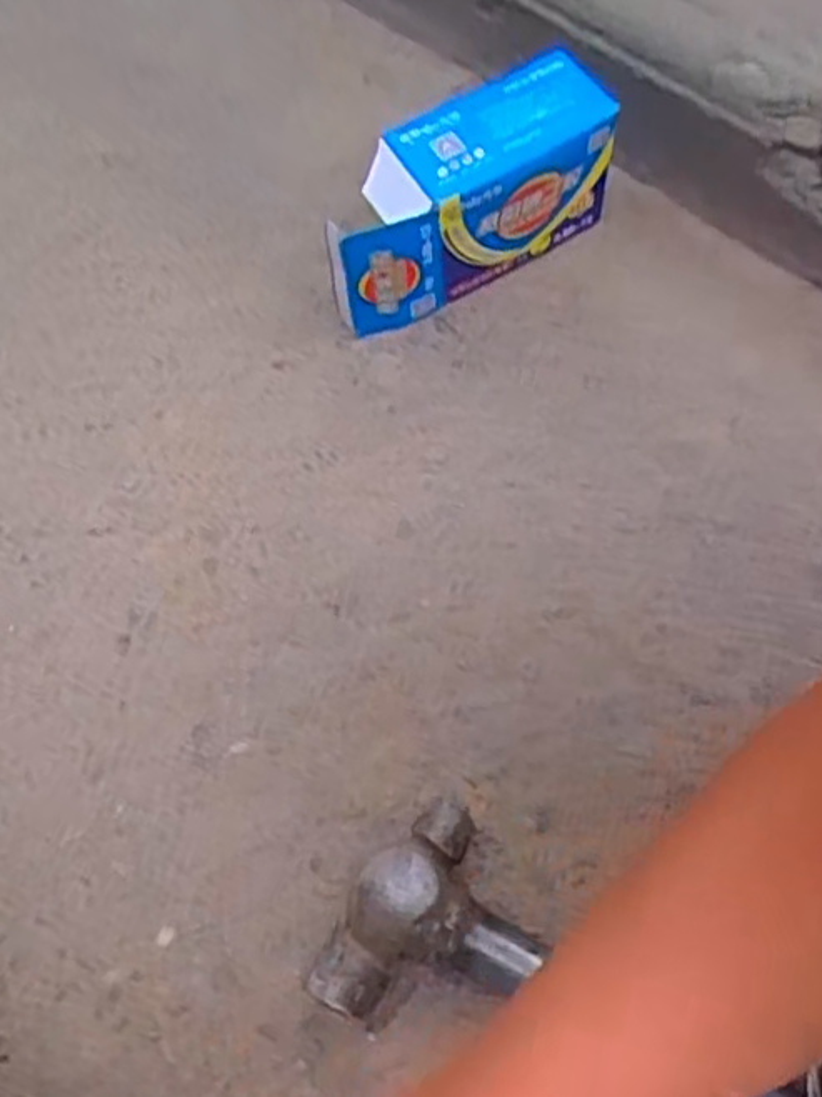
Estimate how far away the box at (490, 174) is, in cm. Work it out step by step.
Edge pixels: (329, 265), (619, 111)
Physical span ≈ 21.5 cm
Span in the image = sqrt((619 - 329)^2 + (265 - 111)^2) = 328 px
Focal length ≈ 1030 px
Depth = focal length * physical span / span in the image = 1030 * 21.5 / 328 = 67.5 cm
